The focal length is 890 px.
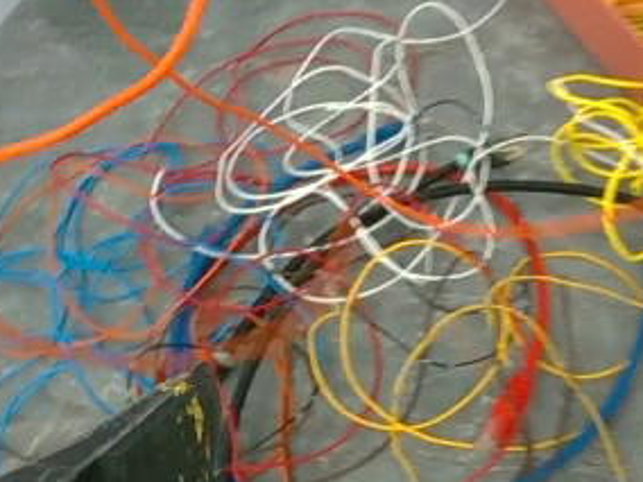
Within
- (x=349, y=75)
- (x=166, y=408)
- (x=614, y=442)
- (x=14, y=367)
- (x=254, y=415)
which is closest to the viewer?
(x=166, y=408)

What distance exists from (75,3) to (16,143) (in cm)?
13.9

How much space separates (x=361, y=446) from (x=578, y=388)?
11.1 centimetres

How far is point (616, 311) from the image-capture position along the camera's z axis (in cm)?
43.4

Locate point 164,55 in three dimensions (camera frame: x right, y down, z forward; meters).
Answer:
(-0.108, -0.130, 0.650)

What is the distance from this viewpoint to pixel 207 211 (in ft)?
1.817

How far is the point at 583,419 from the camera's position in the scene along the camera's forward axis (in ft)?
1.340

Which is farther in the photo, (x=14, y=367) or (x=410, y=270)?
(x=14, y=367)

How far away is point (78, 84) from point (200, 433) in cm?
55.9

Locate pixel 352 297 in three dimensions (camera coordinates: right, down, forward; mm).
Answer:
(18, 31, 483)

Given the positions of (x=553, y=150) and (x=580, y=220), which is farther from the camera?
(x=553, y=150)

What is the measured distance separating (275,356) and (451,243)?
113mm

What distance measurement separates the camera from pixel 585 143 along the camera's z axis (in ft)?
1.619

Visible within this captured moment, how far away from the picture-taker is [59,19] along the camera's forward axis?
71.3 cm

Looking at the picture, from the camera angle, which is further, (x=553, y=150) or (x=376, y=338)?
(x=553, y=150)

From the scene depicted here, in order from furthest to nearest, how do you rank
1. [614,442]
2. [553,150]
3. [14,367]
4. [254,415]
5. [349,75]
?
[349,75] → [14,367] → [553,150] → [254,415] → [614,442]

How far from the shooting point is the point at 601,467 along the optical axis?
1.292 feet

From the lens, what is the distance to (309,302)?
492 mm

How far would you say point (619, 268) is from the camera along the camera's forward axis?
44.7cm

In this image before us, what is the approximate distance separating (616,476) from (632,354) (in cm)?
6.1

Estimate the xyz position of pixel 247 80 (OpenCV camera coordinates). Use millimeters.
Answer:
(-47, -107, 611)

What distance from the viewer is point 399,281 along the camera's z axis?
1.587 ft

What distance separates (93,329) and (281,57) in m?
0.220
